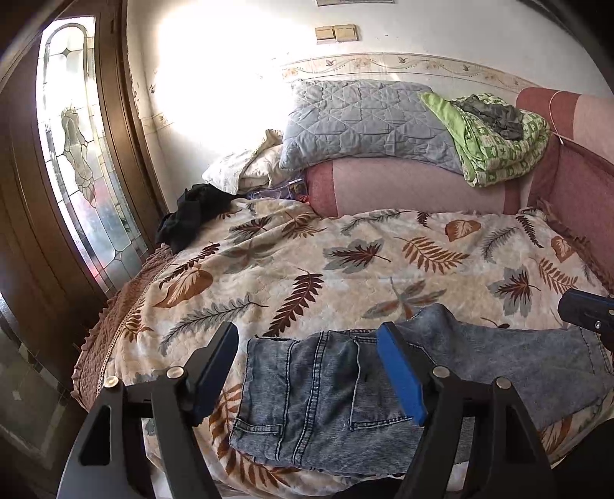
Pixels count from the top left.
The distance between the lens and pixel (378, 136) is 61.3 cm.
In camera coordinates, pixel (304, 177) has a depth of 76.5 cm.
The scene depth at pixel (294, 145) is 68.3 cm.
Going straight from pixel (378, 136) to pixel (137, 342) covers 82.0 cm.
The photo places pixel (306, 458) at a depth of 18.2 cm.
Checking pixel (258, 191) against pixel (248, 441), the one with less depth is pixel (248, 441).
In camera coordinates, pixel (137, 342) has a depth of 36.8 cm.
